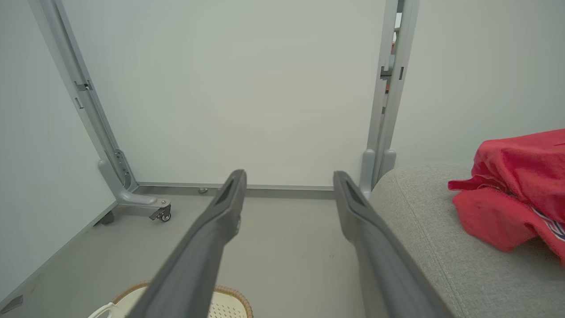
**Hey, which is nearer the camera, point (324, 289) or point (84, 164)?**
point (324, 289)

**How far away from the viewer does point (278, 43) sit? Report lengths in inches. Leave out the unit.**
23.5

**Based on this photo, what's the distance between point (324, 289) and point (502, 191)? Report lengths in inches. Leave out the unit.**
17.4

